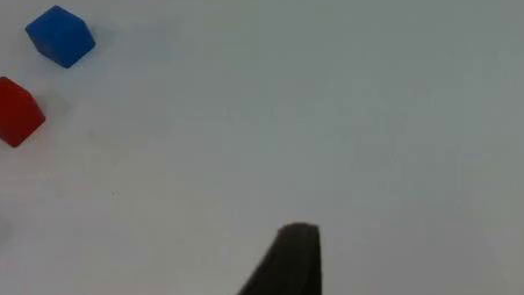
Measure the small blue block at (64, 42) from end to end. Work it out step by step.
Actual size: about 3.9 cm
Opposite edges: (44, 14), (78, 60)
Size in pixels = sqrt((78 - 44)^2 + (60 - 14)^2) = 57 px
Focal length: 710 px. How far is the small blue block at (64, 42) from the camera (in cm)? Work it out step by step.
Depth = focal length * actual size / size in pixels = 710 * 3.9 / 57 = 48.6 cm
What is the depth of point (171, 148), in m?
0.468
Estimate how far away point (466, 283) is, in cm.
40.3
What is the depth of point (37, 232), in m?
0.431
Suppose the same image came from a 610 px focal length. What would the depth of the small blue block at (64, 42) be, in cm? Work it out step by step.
Depth = focal length * actual size / size in pixels = 610 * 3.9 / 57 = 41.7 cm
